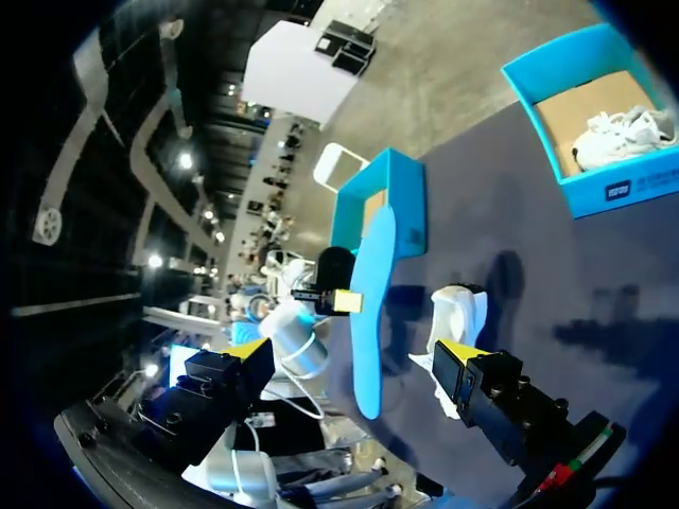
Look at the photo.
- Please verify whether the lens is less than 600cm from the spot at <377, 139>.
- Yes.
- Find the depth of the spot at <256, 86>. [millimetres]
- 3918mm.
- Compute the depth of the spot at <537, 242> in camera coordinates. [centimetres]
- 32.1cm.
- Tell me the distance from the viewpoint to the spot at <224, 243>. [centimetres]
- 644.4cm.
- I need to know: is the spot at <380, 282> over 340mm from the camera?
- No.
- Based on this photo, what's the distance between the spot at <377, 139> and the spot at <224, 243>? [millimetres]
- 6013mm.
